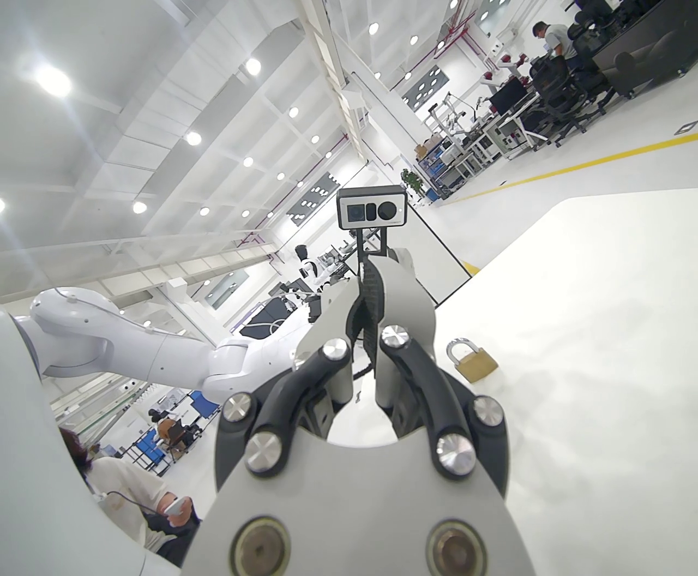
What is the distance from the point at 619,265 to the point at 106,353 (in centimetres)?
77.2

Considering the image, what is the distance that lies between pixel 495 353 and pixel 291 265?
6905 mm

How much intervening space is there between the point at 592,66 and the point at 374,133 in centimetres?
414.7

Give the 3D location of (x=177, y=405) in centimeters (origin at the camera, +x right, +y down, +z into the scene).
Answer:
(-390.9, 284.1, 544.8)

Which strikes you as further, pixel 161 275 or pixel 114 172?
pixel 161 275

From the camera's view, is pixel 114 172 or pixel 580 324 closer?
pixel 580 324

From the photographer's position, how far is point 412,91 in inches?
233.60

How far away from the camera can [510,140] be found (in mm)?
4624

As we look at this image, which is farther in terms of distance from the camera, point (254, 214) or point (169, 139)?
point (254, 214)

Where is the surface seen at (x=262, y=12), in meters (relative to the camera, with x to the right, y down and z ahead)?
(-1.142, -3.209, 2.936)

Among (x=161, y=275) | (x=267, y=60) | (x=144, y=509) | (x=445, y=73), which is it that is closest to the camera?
(x=144, y=509)

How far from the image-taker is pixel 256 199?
6229 mm

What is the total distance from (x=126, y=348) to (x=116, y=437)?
7.437m

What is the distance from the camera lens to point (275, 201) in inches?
257.87

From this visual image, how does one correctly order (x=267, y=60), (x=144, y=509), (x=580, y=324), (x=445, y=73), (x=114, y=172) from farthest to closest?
1. (x=445, y=73)
2. (x=267, y=60)
3. (x=114, y=172)
4. (x=144, y=509)
5. (x=580, y=324)

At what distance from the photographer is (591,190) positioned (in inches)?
77.06

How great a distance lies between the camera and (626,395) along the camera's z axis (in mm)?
194

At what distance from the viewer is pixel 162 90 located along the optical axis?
2.804 metres

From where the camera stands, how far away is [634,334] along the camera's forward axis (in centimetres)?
22.6

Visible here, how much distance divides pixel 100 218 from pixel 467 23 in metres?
8.139

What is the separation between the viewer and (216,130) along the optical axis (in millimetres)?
4236

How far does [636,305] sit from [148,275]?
611.0 centimetres

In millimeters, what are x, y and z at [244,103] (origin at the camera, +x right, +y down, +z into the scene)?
(-1886, -2910, 4258)
